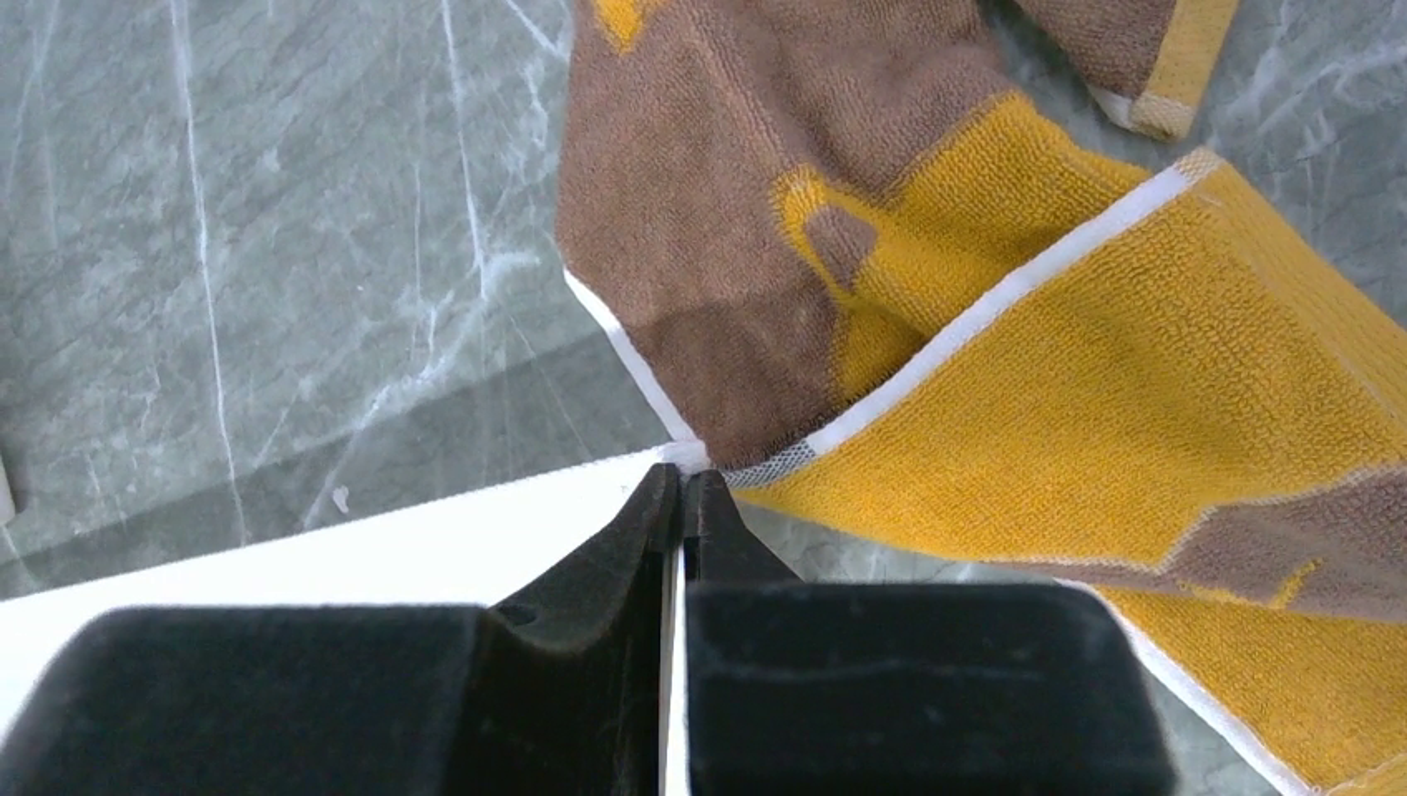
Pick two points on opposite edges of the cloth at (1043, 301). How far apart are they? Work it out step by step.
True size ≈ 9.7 cm
Edge pixels: (909, 547), (1119, 163)
Apparent size = √((1119 - 909)² + (547 - 163)²) = 438 px
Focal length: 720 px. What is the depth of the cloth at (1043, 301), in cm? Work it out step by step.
Depth = focal length × true size / apparent size = 720 × 9.7 / 438 = 15.9 cm
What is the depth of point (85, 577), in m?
0.300
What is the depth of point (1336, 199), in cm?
16.6
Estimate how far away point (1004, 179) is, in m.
0.148
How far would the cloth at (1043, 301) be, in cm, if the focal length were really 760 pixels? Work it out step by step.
Depth = focal length × true size / apparent size = 760 × 9.7 / 438 = 16.8 cm
